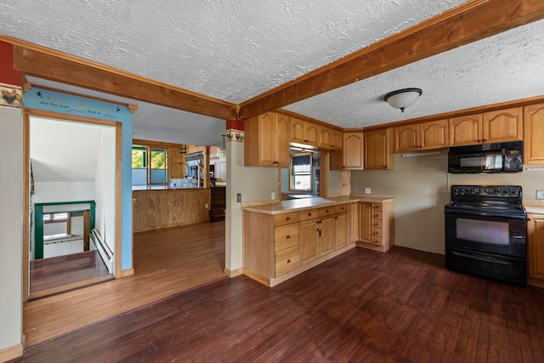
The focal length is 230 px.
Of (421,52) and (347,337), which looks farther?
(347,337)

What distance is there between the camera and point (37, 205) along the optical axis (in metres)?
4.45

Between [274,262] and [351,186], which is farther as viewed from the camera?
[351,186]

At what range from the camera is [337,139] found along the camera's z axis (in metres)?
4.30

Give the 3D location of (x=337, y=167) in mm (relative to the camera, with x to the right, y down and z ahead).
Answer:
(1281, -264, 4500)

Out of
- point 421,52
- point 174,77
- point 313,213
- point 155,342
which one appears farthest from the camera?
point 313,213

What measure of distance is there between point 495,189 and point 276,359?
3.60 metres

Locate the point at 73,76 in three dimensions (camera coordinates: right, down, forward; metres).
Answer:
(-1.60, -0.85, 1.87)

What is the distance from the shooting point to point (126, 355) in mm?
1688

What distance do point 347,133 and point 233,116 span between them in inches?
93.4

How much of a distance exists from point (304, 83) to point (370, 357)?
230cm

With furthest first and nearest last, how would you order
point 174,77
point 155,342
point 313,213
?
point 313,213
point 174,77
point 155,342

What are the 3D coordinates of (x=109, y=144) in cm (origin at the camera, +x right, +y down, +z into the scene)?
(-232, -52, 330)

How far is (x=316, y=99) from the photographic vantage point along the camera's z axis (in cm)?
279

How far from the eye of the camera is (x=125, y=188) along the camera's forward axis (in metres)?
3.00

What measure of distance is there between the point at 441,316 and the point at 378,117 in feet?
8.79

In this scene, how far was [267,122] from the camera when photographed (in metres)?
3.04

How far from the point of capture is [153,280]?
290 centimetres

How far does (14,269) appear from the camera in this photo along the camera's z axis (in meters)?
1.68

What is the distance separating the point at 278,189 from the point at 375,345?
228cm

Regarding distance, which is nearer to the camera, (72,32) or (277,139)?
(72,32)

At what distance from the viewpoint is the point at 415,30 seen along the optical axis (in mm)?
1492

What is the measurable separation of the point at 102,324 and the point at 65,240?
5.06 metres
